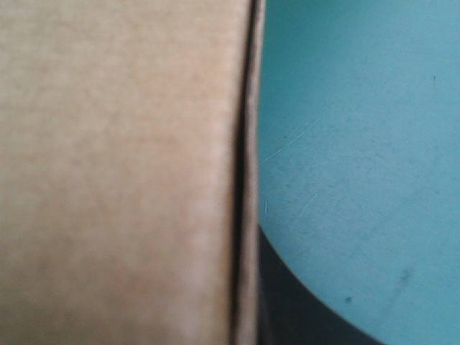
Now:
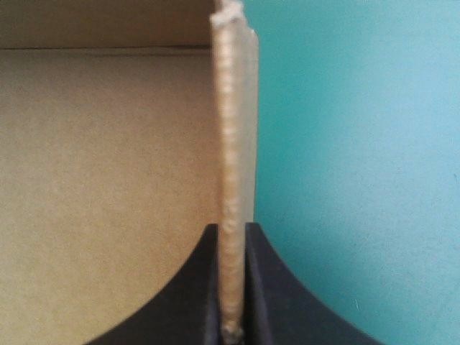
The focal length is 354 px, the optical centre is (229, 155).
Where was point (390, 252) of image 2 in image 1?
[323, 153]
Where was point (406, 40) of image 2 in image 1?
out of view
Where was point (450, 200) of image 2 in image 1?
[414, 105]
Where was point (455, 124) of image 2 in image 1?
[444, 20]
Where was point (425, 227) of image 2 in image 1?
[374, 130]
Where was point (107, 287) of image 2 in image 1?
out of view
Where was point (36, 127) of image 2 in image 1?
out of view
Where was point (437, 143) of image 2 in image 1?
[417, 37]
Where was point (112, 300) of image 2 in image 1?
out of view
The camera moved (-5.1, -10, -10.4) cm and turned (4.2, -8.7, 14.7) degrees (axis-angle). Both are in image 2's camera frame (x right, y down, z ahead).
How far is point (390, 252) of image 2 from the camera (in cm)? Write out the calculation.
Same point in image 1: (323, 153)
Lens distortion: small
Corrected for the turn = (323, 153) rotated by (-4.2, 8.7, -14.7) degrees = (382, 147)
Parallax in y = 147 - 252 = -105 px
Pixels from centre = 147 - 155 = -8 px
Depth = (focal length * move down - pixels from centre * move ahead) / parallax = (354 * (-10) - (-8) * (-10.4)) / (-105) = (-3540 - 83.2) / (-105) = -3623.2 / (-105) = 34.5 cm
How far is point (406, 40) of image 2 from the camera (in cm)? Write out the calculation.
Same point in image 1: out of view, so can't triangulate
Depth ~ 42.1 cm
